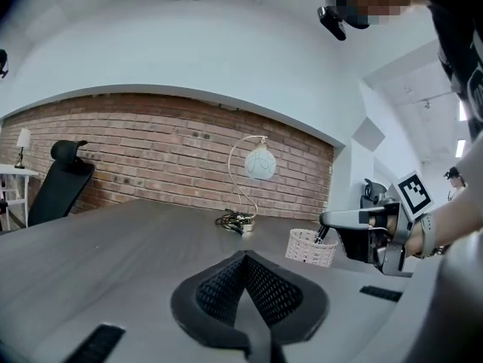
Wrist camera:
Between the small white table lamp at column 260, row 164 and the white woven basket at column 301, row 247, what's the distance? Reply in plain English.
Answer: They're about 34.7 cm apart.
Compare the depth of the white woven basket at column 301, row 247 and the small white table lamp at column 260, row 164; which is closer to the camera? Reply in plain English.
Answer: The white woven basket is closest.
